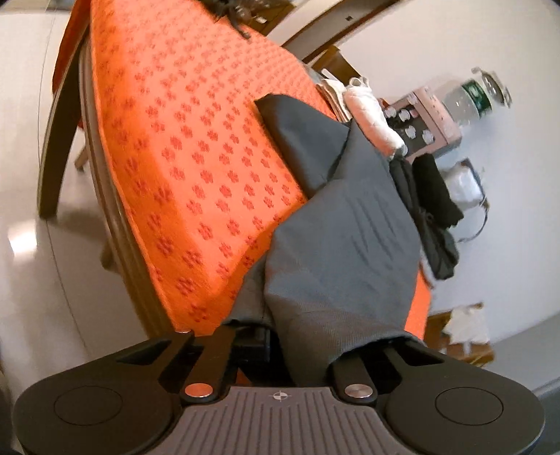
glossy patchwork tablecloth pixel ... Not found
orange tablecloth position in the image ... x=196, y=146
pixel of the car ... Not in this picture
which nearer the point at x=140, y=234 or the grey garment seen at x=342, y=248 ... The point at x=140, y=234
